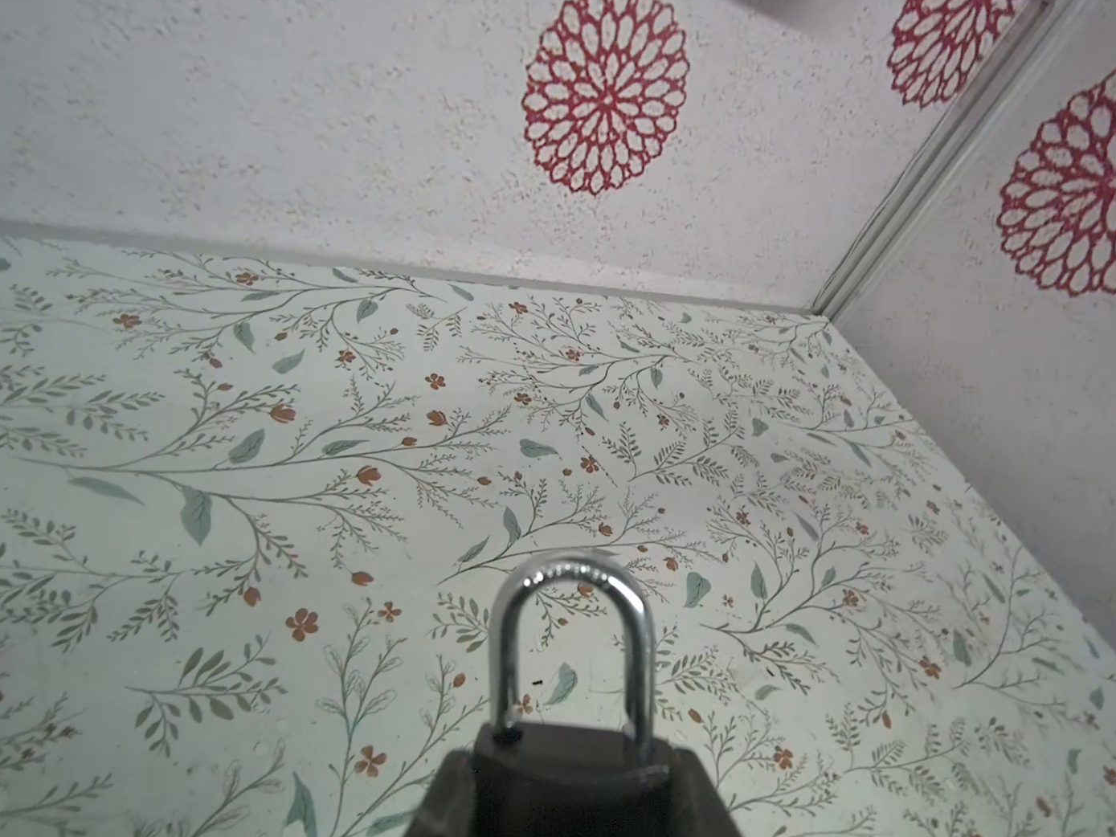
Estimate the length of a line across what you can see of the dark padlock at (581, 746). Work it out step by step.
True span ~ 3.2 cm
Endpoints: (475, 744), (670, 748)
Apparent span = sqrt((670 - 475)**2 + (748 - 744)**2) = 195 px
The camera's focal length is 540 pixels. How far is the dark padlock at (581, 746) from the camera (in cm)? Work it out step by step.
Distance from the camera = focal length * true span / apparent span = 540 * 3.2 / 195 = 8.9 cm
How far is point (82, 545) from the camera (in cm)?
28.6
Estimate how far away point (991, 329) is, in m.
0.657
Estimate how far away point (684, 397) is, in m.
0.551
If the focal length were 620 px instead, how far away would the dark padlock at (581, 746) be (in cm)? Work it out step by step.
Distance from the camera = focal length * true span / apparent span = 620 * 3.2 / 195 = 10.2 cm
